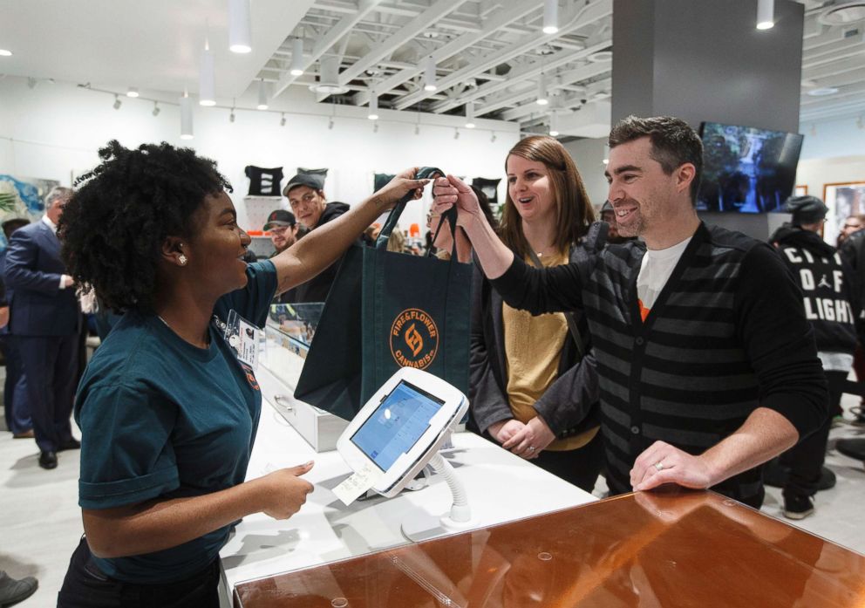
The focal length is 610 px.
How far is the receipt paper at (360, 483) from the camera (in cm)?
112.6
